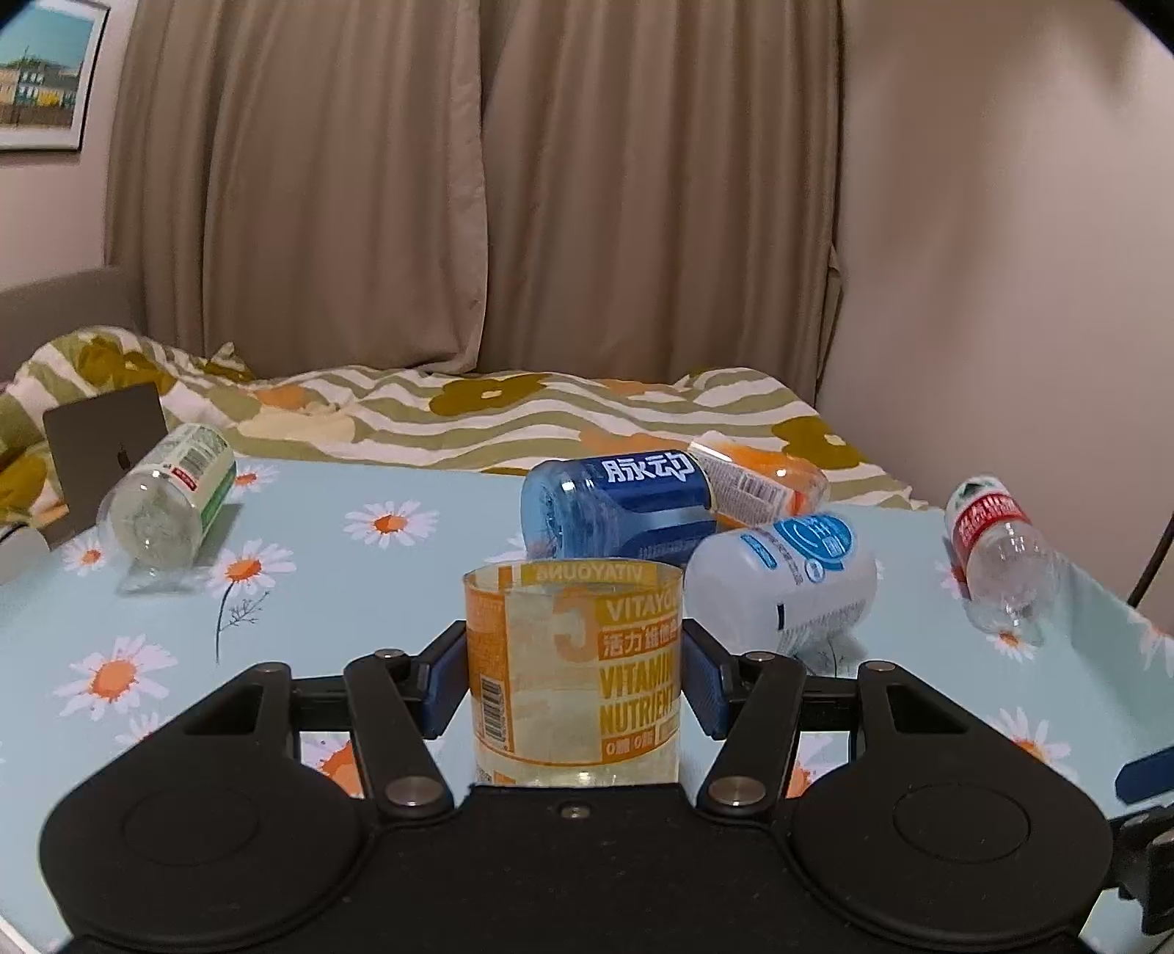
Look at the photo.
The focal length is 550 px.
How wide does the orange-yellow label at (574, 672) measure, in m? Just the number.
0.051
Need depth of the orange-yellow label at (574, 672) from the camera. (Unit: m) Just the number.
0.116
